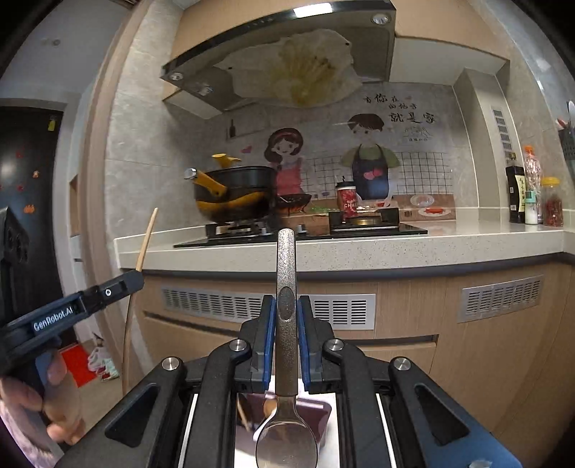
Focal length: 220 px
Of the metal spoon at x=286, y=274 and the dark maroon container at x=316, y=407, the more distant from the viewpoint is the dark maroon container.
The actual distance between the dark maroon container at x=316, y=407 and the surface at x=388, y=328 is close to 8.7 inches.
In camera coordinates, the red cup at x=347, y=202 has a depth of 33.8 inches.
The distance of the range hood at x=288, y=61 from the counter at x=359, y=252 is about 28.8 inches.
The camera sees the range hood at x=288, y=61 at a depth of 23.9 inches.
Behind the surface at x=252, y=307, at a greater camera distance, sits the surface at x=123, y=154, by 5.1 inches.
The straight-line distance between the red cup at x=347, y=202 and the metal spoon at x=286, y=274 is 30.9 inches.
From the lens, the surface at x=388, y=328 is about 15.7 inches away.
